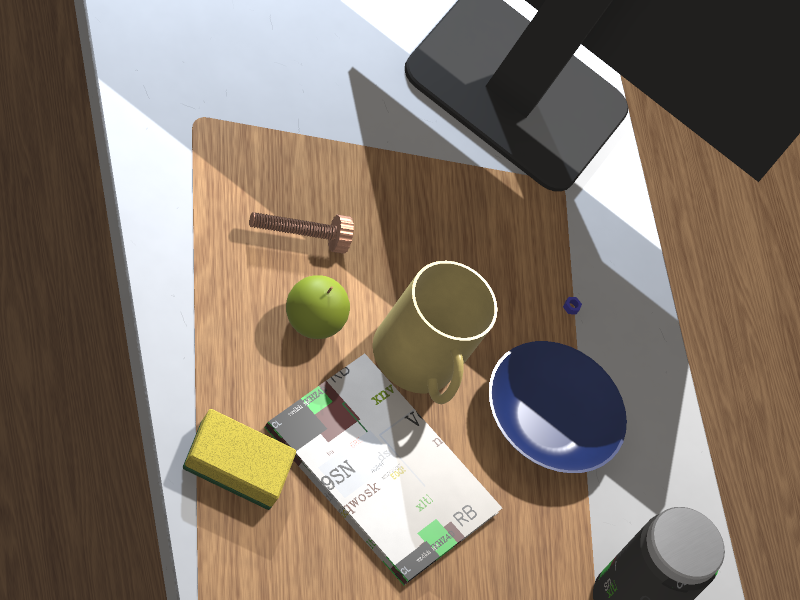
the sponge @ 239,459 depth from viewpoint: 3.5 meters
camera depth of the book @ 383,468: 3.6 meters
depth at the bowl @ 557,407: 3.7 meters
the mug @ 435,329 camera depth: 3.5 meters
